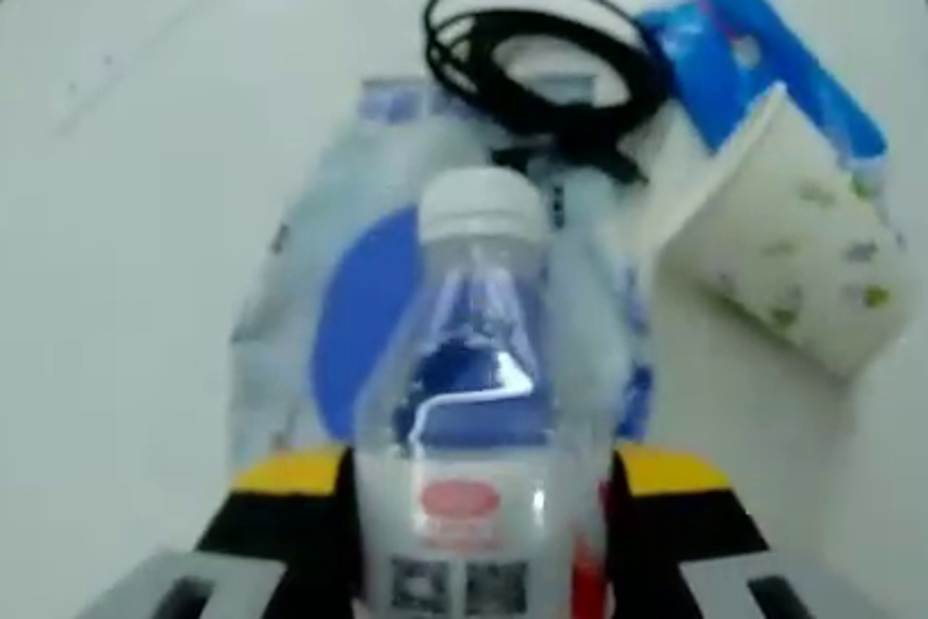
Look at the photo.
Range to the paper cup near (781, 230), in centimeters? Looks like 11.7 cm.
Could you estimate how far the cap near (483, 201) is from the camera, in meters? The camera is 0.111 m from the cap near (483, 201).
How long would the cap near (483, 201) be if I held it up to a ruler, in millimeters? Around 30 mm, longest side.
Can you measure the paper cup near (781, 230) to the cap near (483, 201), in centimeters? My estimate is 8.6 cm.
